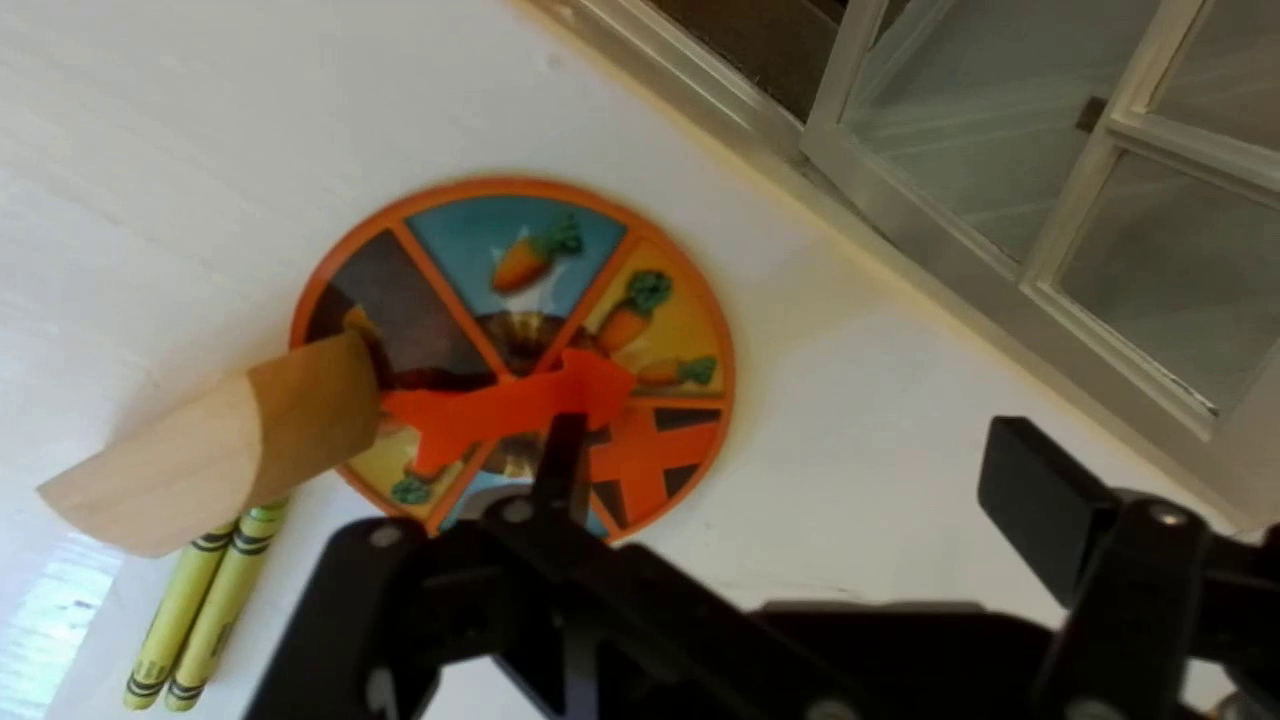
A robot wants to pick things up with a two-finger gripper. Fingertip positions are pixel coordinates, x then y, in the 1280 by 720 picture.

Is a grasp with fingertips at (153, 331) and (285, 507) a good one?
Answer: Yes

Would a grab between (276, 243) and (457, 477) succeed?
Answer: No

